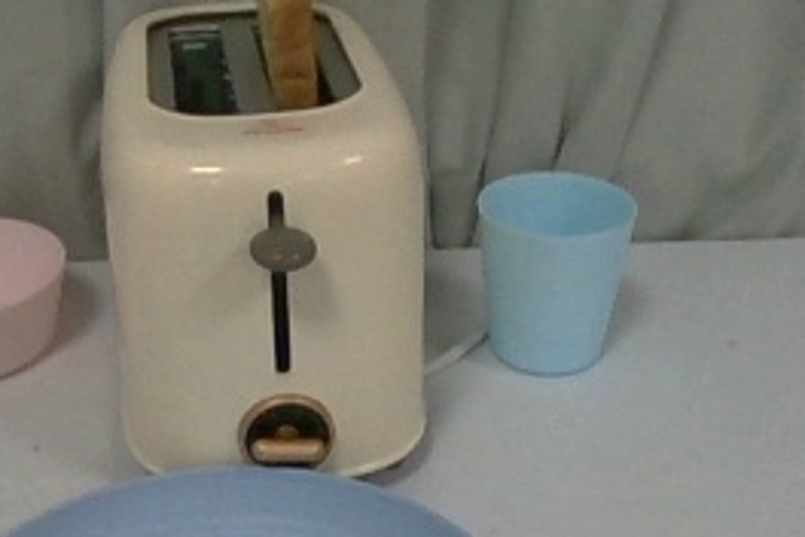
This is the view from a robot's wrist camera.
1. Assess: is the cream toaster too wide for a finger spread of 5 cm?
Yes
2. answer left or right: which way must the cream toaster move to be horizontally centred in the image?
right
